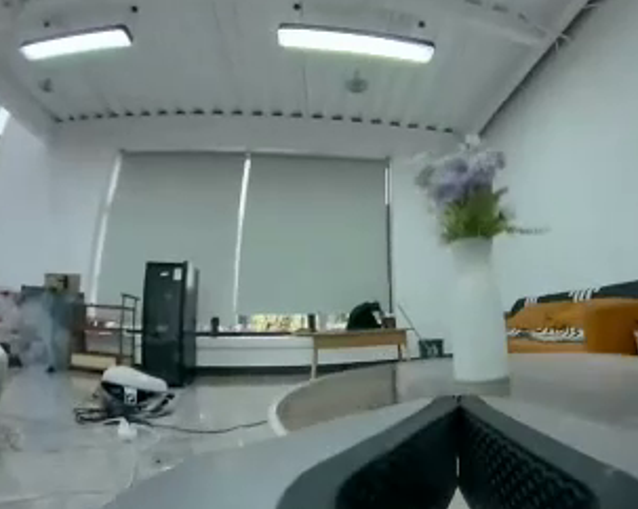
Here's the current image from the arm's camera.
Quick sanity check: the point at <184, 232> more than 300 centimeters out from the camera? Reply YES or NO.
YES.
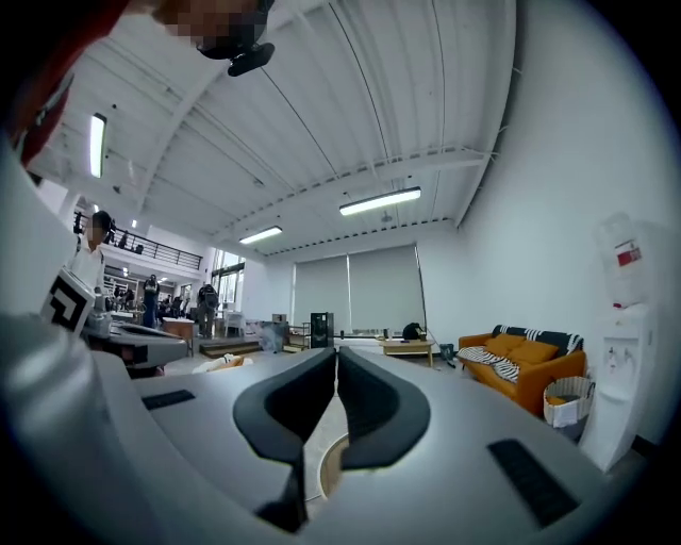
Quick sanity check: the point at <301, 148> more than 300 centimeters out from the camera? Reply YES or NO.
NO.
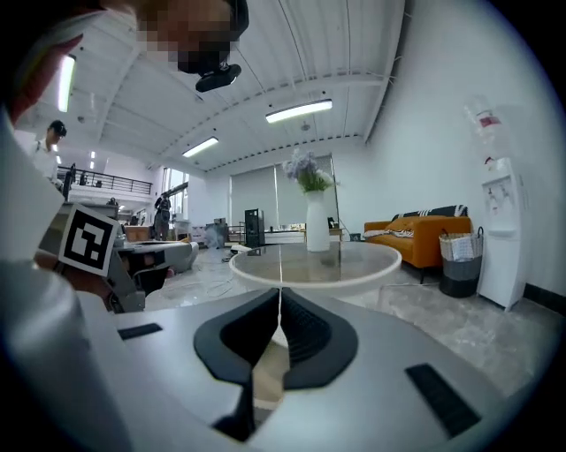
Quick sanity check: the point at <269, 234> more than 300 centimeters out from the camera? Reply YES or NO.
YES.
